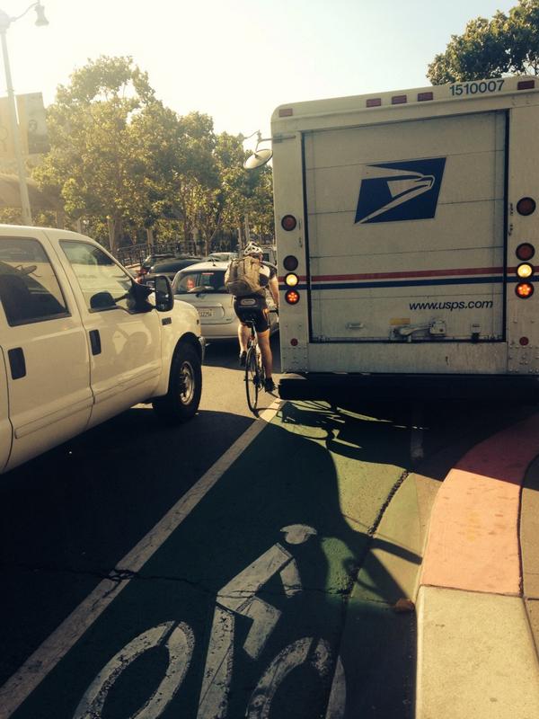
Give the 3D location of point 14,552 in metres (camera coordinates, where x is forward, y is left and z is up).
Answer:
(4.44, 1.69, -1.28)

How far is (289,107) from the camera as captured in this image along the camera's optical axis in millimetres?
6219

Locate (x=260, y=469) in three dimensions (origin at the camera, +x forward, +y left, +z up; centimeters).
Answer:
(578, 7, -95)

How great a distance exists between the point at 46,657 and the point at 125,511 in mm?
1776

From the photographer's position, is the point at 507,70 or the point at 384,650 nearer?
the point at 384,650

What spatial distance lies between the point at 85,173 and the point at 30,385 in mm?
29753

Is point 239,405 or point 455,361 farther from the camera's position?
point 239,405

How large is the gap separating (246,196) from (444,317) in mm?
50846

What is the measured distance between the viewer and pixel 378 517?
4.78 metres

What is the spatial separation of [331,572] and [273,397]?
461 cm

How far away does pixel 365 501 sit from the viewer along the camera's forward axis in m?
5.04

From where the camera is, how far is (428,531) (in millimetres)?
4324

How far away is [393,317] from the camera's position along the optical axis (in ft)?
20.7

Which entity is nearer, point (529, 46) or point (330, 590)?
point (330, 590)

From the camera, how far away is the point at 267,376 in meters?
8.12

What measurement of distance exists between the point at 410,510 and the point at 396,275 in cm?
232

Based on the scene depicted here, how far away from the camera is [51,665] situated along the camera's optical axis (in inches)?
126

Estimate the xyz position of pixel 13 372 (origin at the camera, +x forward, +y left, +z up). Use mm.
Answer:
(4250, 1633, -83)

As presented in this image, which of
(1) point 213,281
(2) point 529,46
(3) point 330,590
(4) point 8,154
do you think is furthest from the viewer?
(2) point 529,46

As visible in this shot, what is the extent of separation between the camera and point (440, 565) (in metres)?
3.83

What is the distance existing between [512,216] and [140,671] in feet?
15.2

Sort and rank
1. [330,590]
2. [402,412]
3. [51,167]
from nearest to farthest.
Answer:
[330,590] → [402,412] → [51,167]

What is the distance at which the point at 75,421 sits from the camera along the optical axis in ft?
16.6
